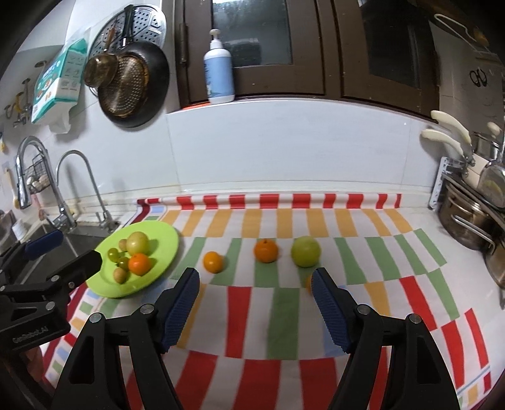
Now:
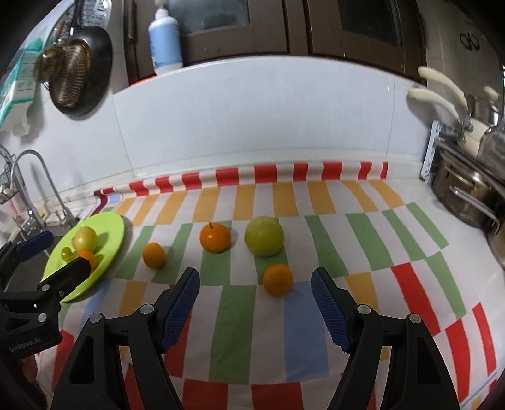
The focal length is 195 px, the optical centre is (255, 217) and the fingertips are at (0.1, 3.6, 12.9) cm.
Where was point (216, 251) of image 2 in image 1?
[267, 261]
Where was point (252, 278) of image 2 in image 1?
[296, 283]
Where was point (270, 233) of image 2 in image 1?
[312, 249]
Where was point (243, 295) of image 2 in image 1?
[290, 294]
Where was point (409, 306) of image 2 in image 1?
[413, 310]
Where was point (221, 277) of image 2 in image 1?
[271, 281]
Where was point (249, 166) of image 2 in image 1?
[289, 193]
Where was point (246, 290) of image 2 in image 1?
[292, 291]
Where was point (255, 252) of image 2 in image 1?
[299, 263]
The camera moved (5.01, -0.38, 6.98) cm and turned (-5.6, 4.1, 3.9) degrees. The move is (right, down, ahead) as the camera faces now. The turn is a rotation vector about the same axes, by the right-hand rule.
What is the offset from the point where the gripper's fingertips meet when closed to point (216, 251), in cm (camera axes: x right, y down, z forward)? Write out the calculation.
Same point in image 1: (267, 261)
Lens distortion: small
With the camera's turn undone = (267, 261) rotated by (5.6, -4.1, -3.9) degrees = (255, 241)
Shift in x = 255 − 216 = 39 px
Pixels from centre = 255 − 255 = 0 px
Depth = (focal length × move right − pixels from centre × move ahead) / shift = (195 × 5.01 − 0 × 6.98) / 39 = (976.95 − 0) / 39 = 976.95 / 39 = 25.1 cm
Right of the camera = (x − centre x) × depth / focal length = (216 − 255) × 25.1 / 195 = -5.0 cm
Down from the camera = (y − centre y) × depth / focal length = (251 − 217) × 25.1 / 195 = 4.4 cm
Offset = (right, down, depth) − fingertips = (-5.0, 4.4, 25.1) − (0.1, 3.6, 12.9) = (-5.1, 0.8, 12.2) cm
Is that point where the fingertips would close? no
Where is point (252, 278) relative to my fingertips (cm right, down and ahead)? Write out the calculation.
Same point in image 1: (296, 283)
Lens distortion: too large to triangulate
Depth ≈ 21.6 cm
Right of the camera ≈ -0.4 cm
Down from the camera ≈ 7.1 cm
Offset = (right, down, depth) − fingertips = (-0.4, 7.1, 21.6) − (0.1, 3.6, 12.9) = (-0.5, 3.5, 8.7) cm
Is that point where the fingertips would close? no
